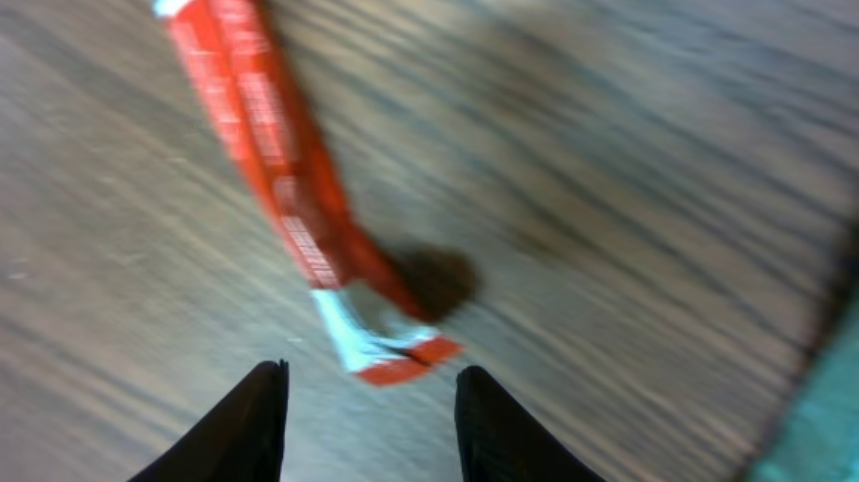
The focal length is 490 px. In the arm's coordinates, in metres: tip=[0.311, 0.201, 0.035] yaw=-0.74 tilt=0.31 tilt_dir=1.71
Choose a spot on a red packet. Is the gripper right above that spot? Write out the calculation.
Red packet: pixel (390, 348)
Going straight down, the gripper lands at: (397, 336)
Error right in the picture ≈ -0.001 m
Error up in the picture ≈ -0.003 m
Picture right, in the arm's axes = (cos(yaw), sin(yaw)) = (cos(-0.74), sin(-0.74)) = (0.738, -0.674)
Picture up, in the arm's axes = (-sin(yaw), cos(yaw)) = (0.674, 0.738)
Move = error right × picture right + error up × picture up = -0.001 × (0.738, -0.674) + (-0.003) × (0.674, 0.738) = (-0.003, -0.002) m
New position = tip + move = (0.311, 0.201) + (-0.003, -0.002) = (0.308, 0.199) m
Distance to move = √((-0.003)² + (-0.002)²) = 0.004 m
Lined up (within 0.02 m)? 0.004 < 0.02, so yes
